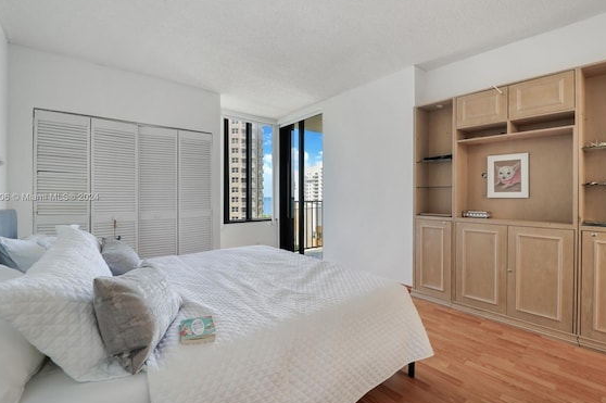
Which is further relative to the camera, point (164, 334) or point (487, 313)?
point (487, 313)

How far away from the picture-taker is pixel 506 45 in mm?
2987

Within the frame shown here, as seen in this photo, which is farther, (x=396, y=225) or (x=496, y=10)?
(x=396, y=225)

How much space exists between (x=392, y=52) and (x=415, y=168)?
134 cm

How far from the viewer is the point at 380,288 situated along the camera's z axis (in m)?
1.82

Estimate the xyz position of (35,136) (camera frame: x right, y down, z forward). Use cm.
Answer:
(-280, -69, 306)

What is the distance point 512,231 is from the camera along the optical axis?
2.68 meters

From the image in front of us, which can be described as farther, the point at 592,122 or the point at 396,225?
the point at 396,225

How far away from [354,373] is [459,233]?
2.17m

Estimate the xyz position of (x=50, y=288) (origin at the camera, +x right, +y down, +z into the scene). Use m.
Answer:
(-0.85, 0.29, 0.99)

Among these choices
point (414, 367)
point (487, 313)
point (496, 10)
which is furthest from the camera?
point (487, 313)

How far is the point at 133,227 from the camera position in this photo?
143 inches

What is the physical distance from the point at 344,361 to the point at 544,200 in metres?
2.65

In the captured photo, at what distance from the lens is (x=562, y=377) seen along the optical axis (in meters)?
1.92

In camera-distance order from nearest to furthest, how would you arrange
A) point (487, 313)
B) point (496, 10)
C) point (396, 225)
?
point (496, 10), point (487, 313), point (396, 225)

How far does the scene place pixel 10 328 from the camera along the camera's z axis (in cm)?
94

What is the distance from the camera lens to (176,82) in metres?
3.91

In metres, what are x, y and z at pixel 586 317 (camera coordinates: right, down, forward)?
(2.26, 0.92, 2.28)

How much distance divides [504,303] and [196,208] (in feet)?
12.6

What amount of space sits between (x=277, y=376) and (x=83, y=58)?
3880 millimetres

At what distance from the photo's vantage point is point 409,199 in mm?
3550

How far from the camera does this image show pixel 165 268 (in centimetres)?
222

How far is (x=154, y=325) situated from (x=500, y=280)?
2.98 metres
